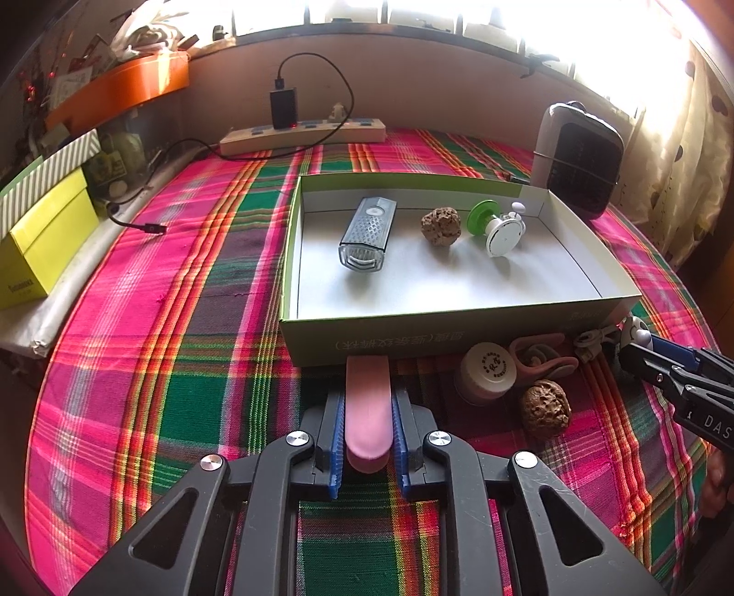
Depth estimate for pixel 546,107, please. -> 38.6 cm
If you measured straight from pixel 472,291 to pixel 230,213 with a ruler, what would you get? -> 21.0 cm
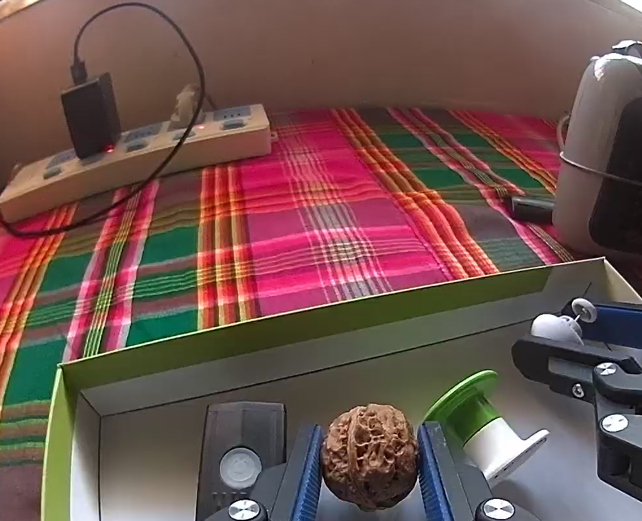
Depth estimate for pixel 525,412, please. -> 13.3 cm
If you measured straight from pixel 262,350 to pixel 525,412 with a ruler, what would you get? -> 10.4 cm
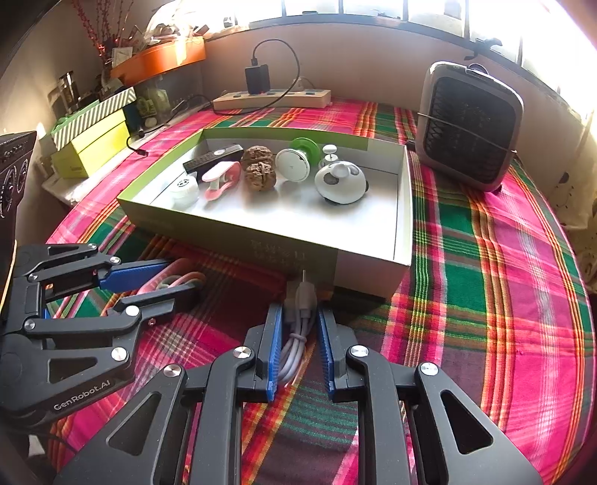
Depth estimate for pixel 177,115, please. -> 45.8 cm
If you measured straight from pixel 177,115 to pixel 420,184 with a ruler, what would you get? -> 57.6 cm
